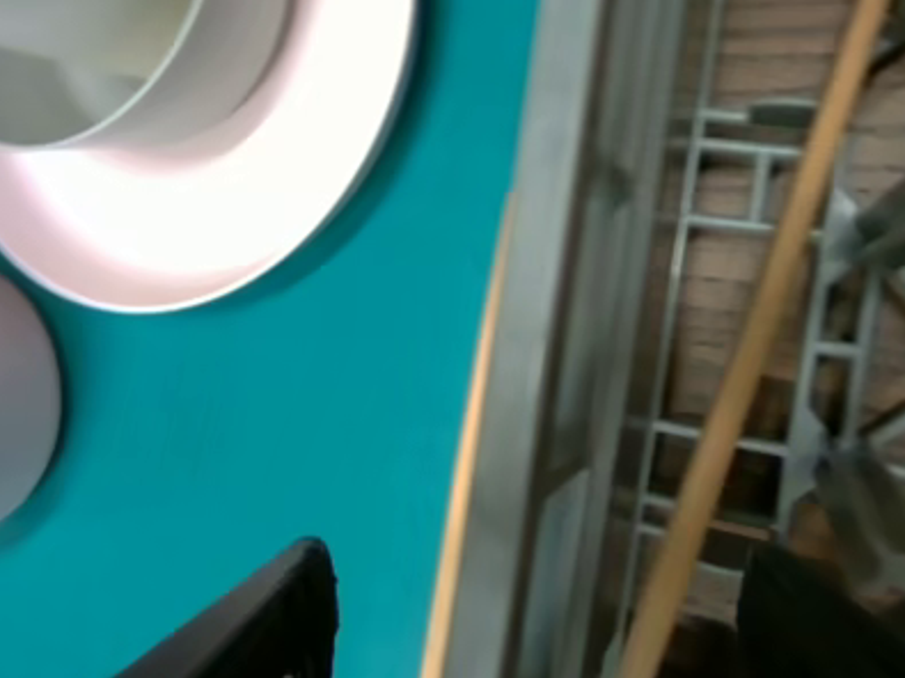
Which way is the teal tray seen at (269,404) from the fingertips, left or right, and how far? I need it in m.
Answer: For the teal tray seen at (269,404): 0.087 m left.
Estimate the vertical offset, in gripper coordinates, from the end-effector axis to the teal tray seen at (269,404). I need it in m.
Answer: The up/down move of the end effector in its own frame that lines it up with the teal tray seen at (269,404) is 0.057 m down.
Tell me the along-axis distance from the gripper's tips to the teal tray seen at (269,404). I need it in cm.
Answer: Approximately 13.4 cm.
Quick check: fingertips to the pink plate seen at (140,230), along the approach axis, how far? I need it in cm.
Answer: 16.4 cm forward.
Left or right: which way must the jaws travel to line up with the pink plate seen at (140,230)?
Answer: I'd say left.
